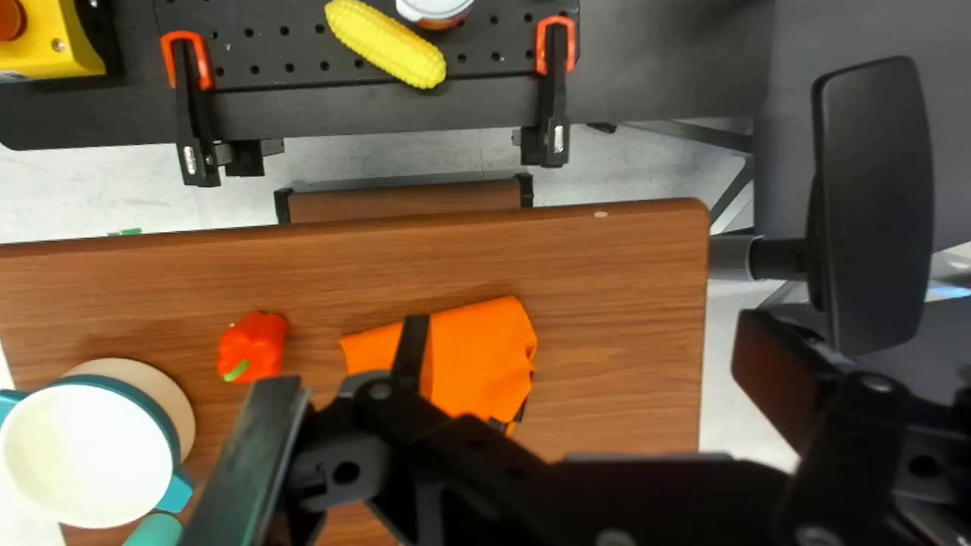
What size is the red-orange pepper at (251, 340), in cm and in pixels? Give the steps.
Physical size ≈ 5.5 cm
Edges: (245, 382), (256, 312)
Size in pixels = √((256 − 245)² + (382 − 312)²) = 71 px
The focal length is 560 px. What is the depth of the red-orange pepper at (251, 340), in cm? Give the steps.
Depth = focal length × physical size ÷ size in pixels = 560 × 5.5 ÷ 71 = 43.4 cm
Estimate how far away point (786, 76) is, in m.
0.620
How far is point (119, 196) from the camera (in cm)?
110.9
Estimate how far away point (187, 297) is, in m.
0.445
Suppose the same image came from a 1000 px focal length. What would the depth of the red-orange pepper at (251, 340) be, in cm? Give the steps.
Depth = focal length × physical size ÷ size in pixels = 1000 × 5.5 ÷ 71 = 77.5 cm
